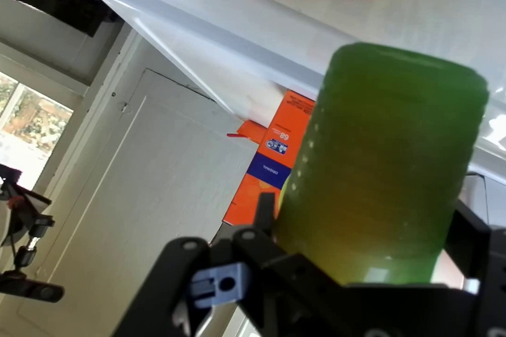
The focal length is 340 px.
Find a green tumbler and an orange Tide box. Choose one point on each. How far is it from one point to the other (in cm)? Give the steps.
Green tumbler: pixel (373, 184), depth ≈ 12.3 cm
Orange Tide box: pixel (269, 170), depth ≈ 41.9 cm
Offset across the image ≈ 5.5 cm
Depth offset = 41.9 - 12.3 = 29.6 cm
Total distance = √(offset across the image² + depth offset²) = √(5.5² + 29.6²) = 30.1 cm
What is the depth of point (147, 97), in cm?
141.8
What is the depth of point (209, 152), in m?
1.407
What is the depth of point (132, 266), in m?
1.420
